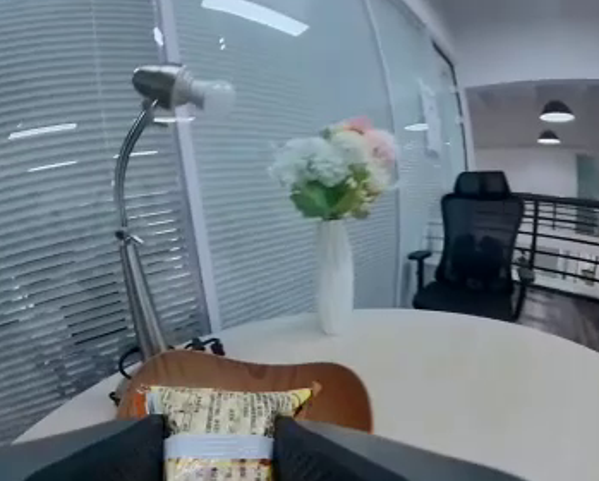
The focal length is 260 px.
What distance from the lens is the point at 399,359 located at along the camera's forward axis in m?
0.387

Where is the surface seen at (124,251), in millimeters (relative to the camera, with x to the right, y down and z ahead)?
(-199, 6, 255)

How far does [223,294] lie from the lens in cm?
65.7

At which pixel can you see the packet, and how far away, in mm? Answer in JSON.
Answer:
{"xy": [218, 433], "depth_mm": 76}

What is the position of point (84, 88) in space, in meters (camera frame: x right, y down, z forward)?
(-0.423, -0.356, 0.411)

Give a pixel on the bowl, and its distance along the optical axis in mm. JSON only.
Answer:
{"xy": [333, 395], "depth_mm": 222}

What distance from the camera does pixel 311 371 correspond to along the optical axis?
254 mm

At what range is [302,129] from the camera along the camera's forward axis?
0.852 m

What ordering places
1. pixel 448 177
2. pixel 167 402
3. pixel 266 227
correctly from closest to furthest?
pixel 167 402
pixel 266 227
pixel 448 177

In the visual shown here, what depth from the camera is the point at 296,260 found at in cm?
84.9

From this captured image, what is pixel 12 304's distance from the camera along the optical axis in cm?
30.4

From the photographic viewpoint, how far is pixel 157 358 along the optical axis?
243 mm

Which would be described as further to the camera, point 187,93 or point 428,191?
point 428,191

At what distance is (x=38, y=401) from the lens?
313mm

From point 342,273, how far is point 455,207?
4.915ft

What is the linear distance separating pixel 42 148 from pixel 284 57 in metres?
0.738

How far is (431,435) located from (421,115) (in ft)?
5.929

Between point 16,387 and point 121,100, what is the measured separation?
0.695 meters

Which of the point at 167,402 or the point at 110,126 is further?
the point at 110,126
